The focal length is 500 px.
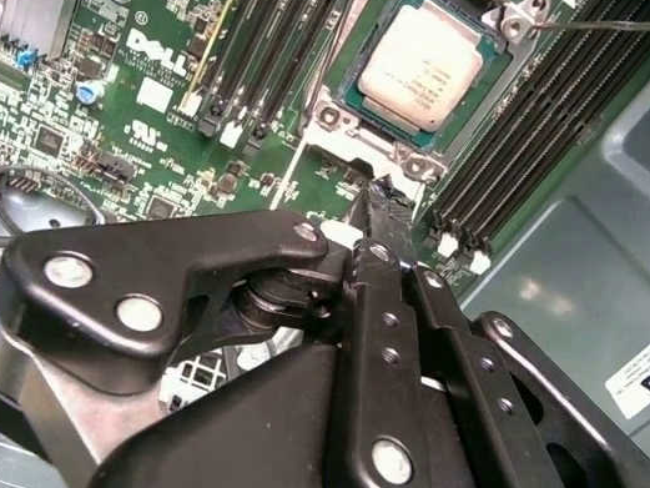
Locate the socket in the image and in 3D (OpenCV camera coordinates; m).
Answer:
(331,117), at (0.003, -0.056, 0.221)

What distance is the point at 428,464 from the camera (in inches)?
2.56

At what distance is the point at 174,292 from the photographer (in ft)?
0.253

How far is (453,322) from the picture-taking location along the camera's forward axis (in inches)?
4.46

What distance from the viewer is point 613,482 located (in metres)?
0.086

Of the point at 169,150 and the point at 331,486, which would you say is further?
the point at 169,150

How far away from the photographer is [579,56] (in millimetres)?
208

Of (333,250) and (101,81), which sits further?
(101,81)

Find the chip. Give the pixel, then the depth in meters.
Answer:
(423,64), 0.205 meters

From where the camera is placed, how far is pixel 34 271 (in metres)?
0.068

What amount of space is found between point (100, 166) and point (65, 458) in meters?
0.203

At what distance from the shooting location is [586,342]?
0.184 metres

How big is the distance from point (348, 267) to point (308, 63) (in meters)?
0.128

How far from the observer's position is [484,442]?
0.076m

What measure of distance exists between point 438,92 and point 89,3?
0.149 m

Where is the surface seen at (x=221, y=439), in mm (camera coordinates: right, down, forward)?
(-13, 25, 62)

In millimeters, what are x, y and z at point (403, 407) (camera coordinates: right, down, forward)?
(12, 24, 72)

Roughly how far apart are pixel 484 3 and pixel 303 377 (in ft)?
0.599

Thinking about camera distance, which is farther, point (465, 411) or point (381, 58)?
point (381, 58)
